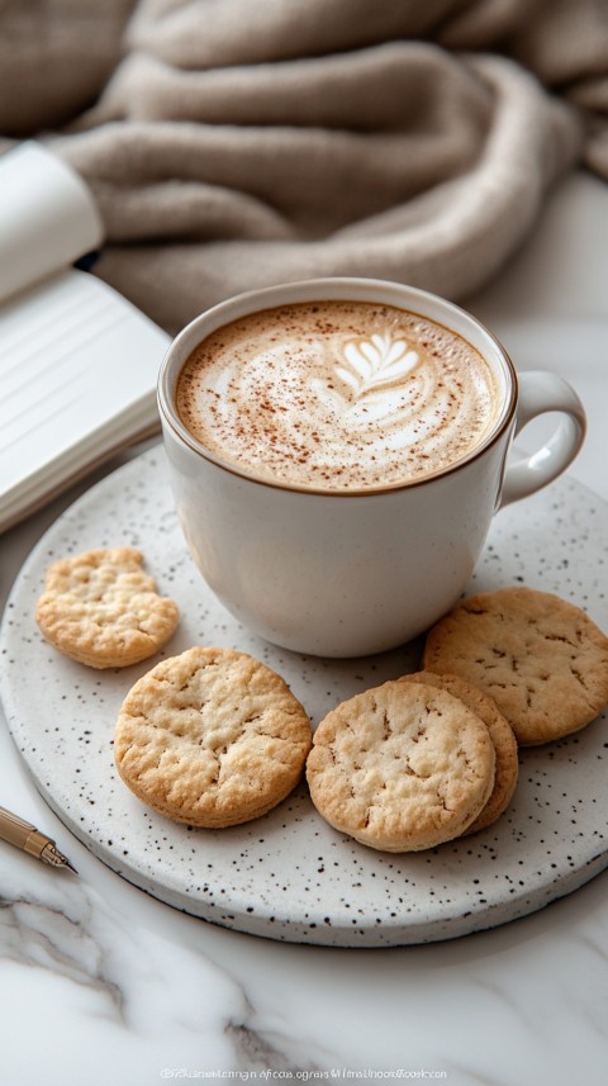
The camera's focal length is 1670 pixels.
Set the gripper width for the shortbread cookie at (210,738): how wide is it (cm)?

5.1 centimetres

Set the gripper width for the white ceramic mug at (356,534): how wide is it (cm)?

10.0 centimetres

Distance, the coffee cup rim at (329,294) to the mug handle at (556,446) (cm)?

8.1 centimetres

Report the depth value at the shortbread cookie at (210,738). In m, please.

0.439 metres

